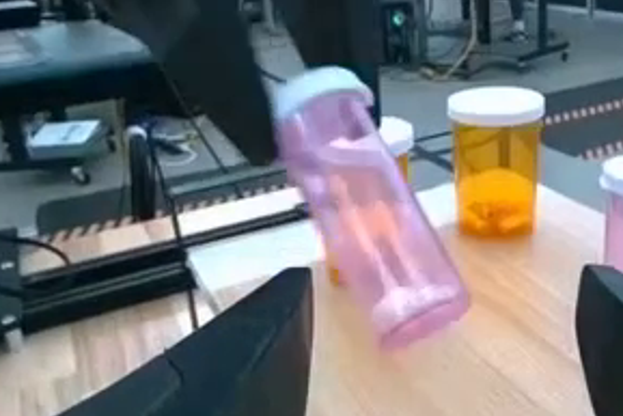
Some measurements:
Input: How far does the orange bottle at pixel (496, 162) lie from the point of view of this shot? (Unit: centimeters)
Output: 32.9
Input: I need the width of the orange bottle at pixel (496, 162). (Unit: centimeters)
Output: 3.9
Input: Measure longest side of the orange bottle at pixel (496, 162). (Unit: centimeters)
Output: 7.3
